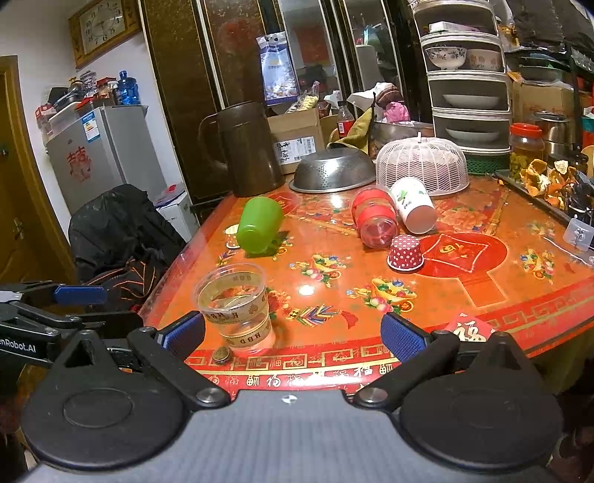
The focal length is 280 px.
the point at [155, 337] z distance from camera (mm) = 90
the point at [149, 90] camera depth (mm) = 1518
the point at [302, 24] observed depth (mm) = 978
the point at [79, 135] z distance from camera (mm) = 1082
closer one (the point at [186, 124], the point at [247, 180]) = point at [247, 180]
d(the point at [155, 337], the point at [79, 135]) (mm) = 1631
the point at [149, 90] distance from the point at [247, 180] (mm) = 1503
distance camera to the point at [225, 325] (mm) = 234
